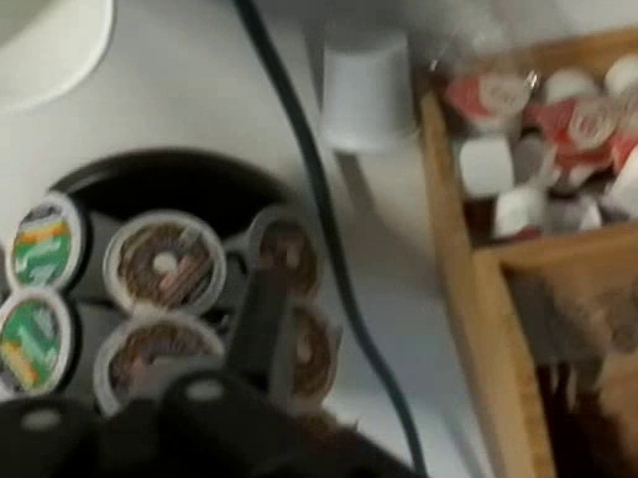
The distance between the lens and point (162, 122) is 45.2 cm.
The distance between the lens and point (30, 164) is 46.1 cm.
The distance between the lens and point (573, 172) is 42.3 cm.
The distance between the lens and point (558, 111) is 41.8 cm.
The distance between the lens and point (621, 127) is 41.6 cm.
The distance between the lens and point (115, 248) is 39.2 cm.
